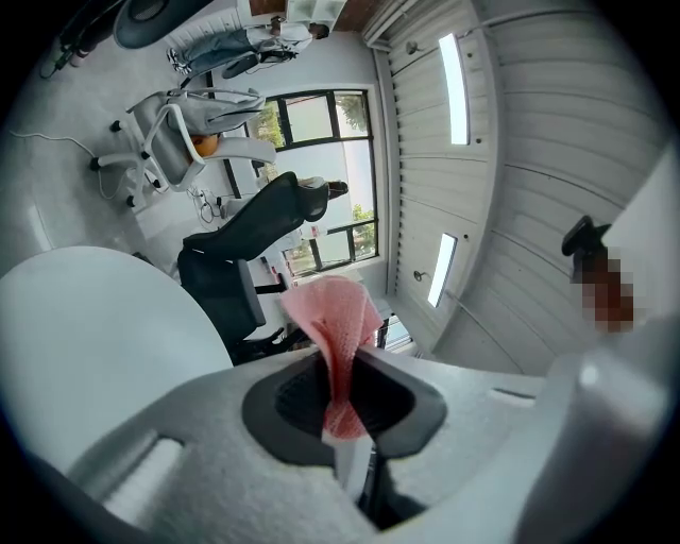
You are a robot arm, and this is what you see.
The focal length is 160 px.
At which pixel can you see any cloth, and how far away, in feet?
Answer: x=339, y=318, 0.3 feet
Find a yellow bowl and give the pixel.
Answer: not in view
